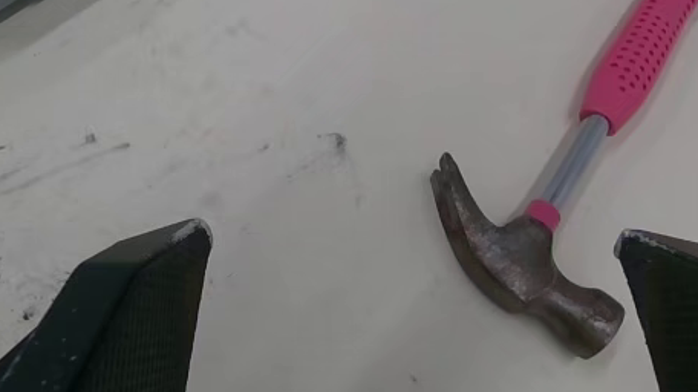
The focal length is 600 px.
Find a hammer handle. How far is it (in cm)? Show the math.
Location: (628, 71)
Opposite edges: (625, 28), (670, 54)
Size in the image = √((670 − 625)² + (54 − 28)²) = 52 px
True size ≈ 1.9 cm
Distance = focal length × true size / size in the image = 600 × 1.9 / 52 = 21.9 cm
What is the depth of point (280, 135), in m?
0.199
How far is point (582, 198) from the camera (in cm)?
20.4
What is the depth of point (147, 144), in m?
0.191
